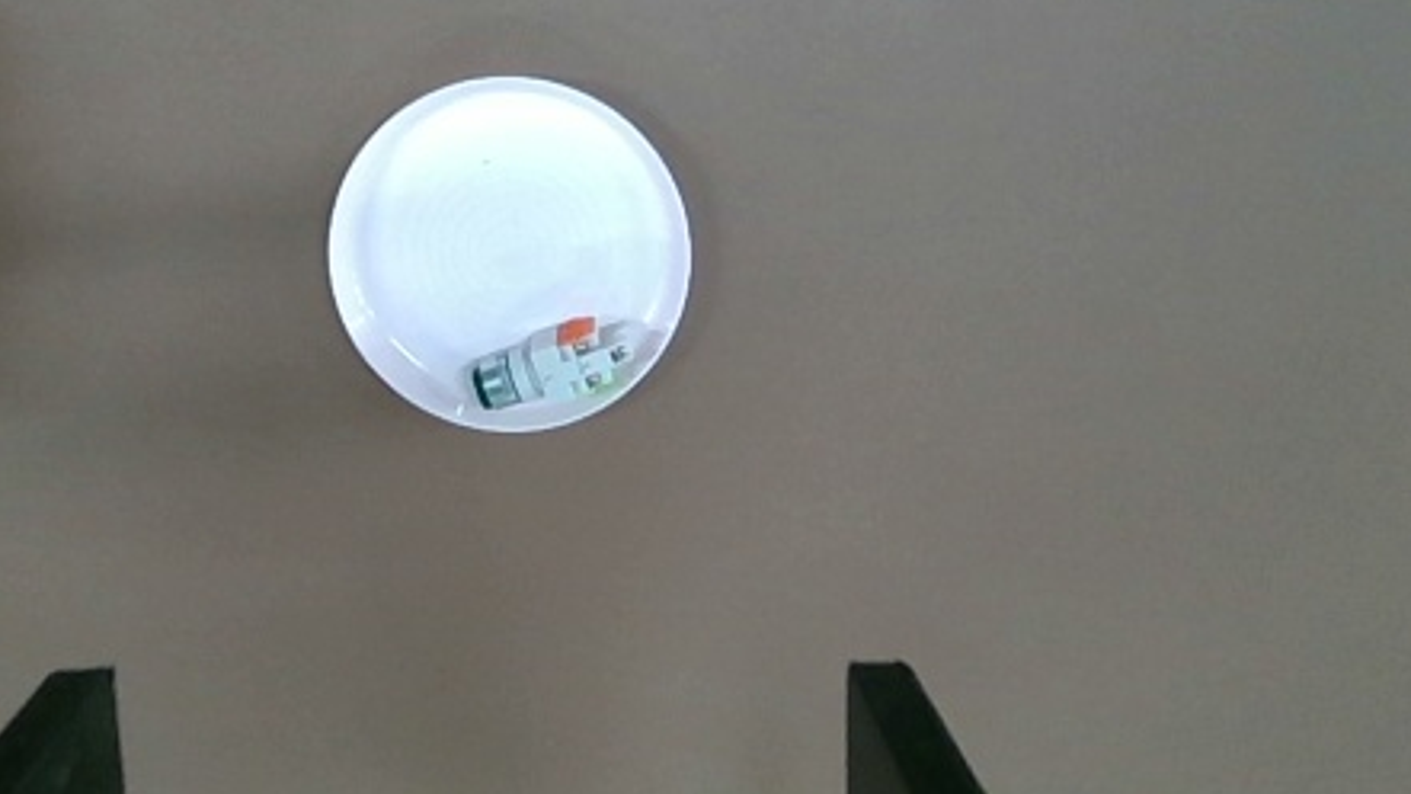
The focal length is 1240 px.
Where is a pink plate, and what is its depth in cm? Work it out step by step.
Position in the image: (497, 187)
Opposite edges: (327, 256), (692, 256)
Size in the image = 692 − 327 = 365 px
Real size ≈ 18.6 cm
Depth = focal length × real size ÷ size in the image = 1240 × 18.6 ÷ 365 = 63.2 cm
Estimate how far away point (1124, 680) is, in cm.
68.1
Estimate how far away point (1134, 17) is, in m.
0.614
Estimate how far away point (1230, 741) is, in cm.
68.6
